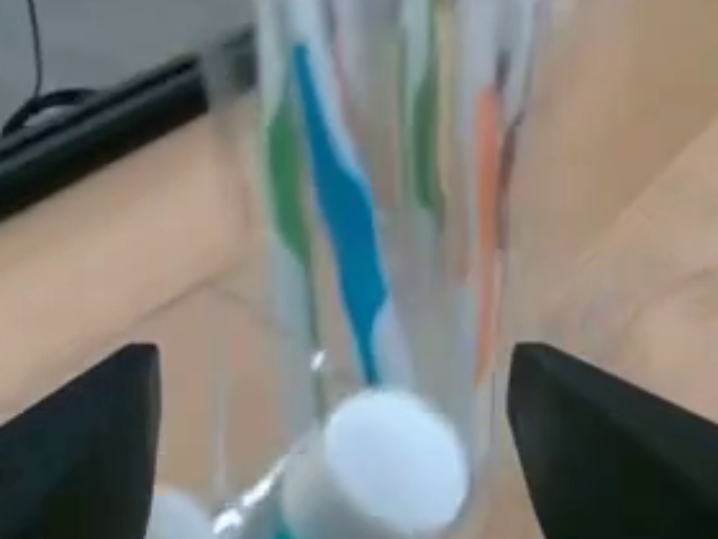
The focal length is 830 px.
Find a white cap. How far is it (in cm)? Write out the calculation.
Position in the image: (378, 478)
Endpoints: (324, 432), (429, 538)
Size in pixels = √((429 - 324)² + (538 - 432)²) = 149 px
Real size ≈ 2.0 cm
Depth = focal length × real size / size in pixels = 830 × 2.0 / 149 = 11.1 cm
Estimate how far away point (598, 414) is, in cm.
8.3
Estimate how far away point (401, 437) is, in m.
0.123
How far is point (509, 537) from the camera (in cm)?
21.0
